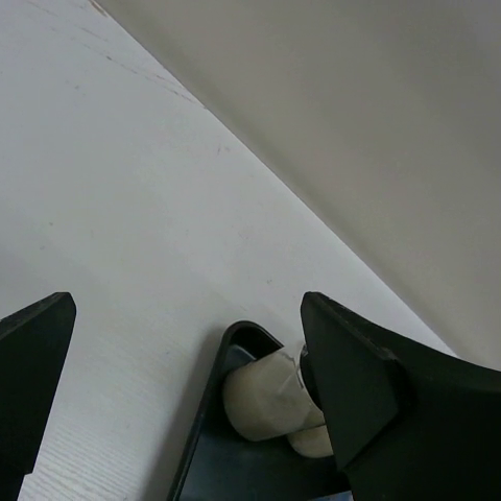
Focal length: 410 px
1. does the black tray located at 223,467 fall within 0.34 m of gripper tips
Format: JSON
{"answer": true}
